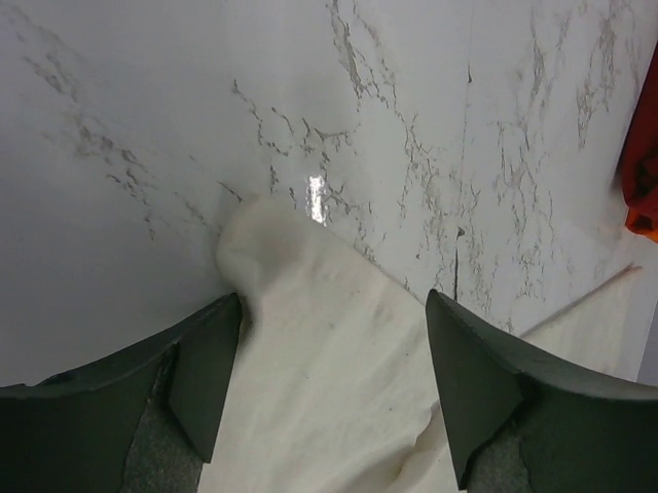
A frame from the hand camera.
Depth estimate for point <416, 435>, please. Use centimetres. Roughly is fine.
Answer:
26 centimetres
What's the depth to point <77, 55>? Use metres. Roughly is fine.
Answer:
0.11 metres
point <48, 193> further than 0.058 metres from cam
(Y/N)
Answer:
Y
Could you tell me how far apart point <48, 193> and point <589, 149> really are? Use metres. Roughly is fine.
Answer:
0.36 metres
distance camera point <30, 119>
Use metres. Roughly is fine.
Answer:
0.10 metres
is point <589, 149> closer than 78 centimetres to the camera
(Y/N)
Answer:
Y
